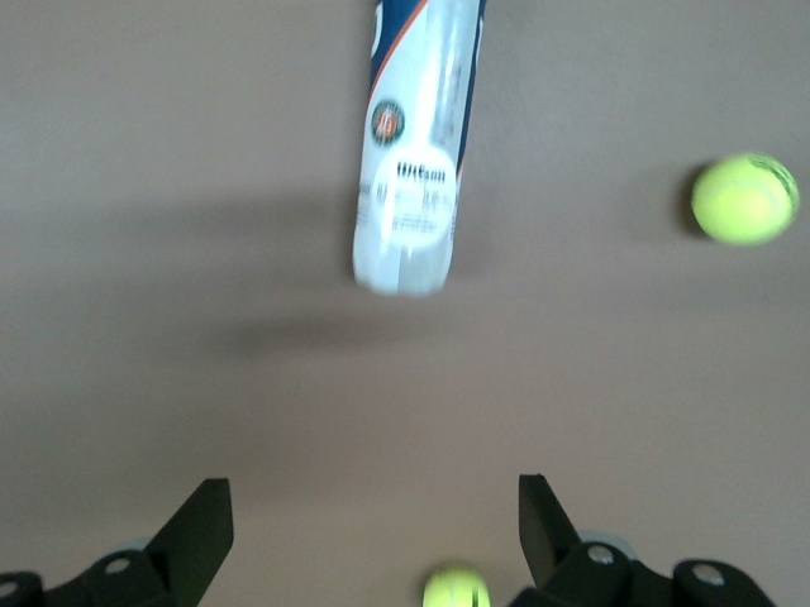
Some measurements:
- claw tip to the can distance (inches): 9
